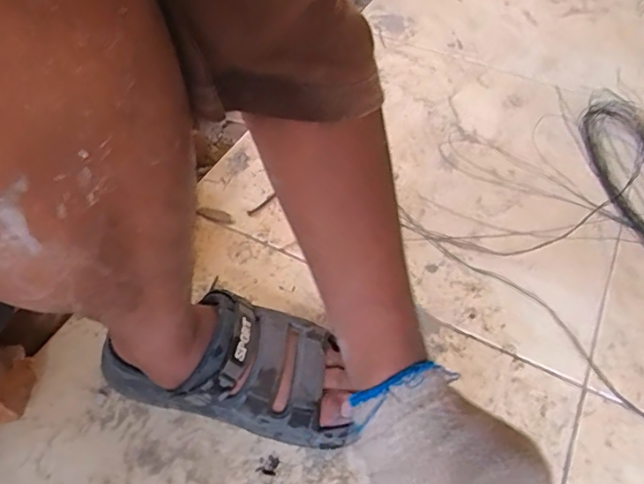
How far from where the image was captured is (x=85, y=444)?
484mm

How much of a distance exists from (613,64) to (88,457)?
914 mm

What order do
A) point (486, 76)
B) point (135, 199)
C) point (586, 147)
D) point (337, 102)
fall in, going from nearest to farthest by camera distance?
1. point (135, 199)
2. point (337, 102)
3. point (586, 147)
4. point (486, 76)

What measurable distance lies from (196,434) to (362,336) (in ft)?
0.886

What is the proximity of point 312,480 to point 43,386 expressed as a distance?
276 millimetres

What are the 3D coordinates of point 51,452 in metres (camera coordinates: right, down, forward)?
(-0.248, 0.192, 0.477)

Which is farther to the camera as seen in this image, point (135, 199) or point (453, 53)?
point (453, 53)

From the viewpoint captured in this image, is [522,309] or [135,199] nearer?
[135,199]

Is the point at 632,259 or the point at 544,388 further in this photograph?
the point at 632,259

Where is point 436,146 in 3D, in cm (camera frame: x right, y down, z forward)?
(15.5, -13.2, 74.2)

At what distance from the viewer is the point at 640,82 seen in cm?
83.4

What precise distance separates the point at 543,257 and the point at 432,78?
1.195 feet

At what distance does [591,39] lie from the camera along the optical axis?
0.946 meters

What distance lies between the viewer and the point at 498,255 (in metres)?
0.639

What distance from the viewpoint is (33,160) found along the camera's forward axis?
0.555 feet

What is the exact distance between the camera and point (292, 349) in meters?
0.496

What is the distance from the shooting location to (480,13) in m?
0.994

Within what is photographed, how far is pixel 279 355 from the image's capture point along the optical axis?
47.6 centimetres

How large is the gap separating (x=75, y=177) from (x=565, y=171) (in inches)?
26.48

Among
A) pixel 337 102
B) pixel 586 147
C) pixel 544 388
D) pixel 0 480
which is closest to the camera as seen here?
pixel 337 102

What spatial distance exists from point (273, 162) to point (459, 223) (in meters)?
0.406

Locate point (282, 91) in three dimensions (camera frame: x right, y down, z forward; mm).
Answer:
(-21, -78, 274)

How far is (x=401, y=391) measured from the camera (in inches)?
11.56
